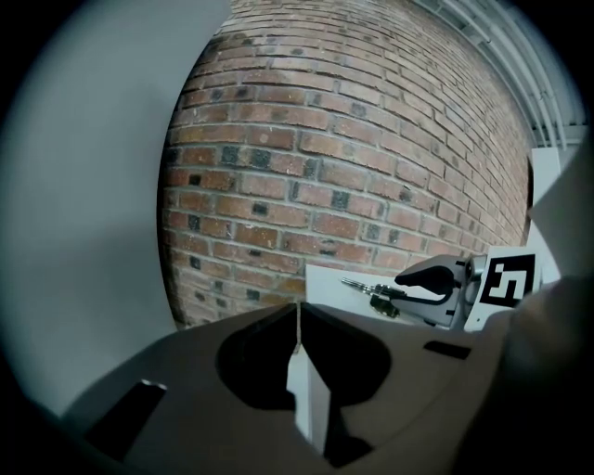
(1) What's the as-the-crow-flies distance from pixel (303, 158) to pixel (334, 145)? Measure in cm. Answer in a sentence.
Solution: I get 7.9 cm.
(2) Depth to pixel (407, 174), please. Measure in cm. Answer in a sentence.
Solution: It's 28.9 cm away.
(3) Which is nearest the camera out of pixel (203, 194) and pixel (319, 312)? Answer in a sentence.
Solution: Pixel (319, 312) is closest.
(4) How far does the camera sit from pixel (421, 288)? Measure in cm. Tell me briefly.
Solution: Somewhere near 30.0 cm.
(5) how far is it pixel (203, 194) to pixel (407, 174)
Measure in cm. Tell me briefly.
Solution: Somewhere around 52.3 cm.
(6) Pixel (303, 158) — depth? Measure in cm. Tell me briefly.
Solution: About 28.7 cm from the camera.
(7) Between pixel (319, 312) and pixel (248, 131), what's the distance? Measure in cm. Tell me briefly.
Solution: roughly 37.2 cm
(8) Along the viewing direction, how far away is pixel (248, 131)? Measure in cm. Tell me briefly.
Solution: About 27.0 cm.
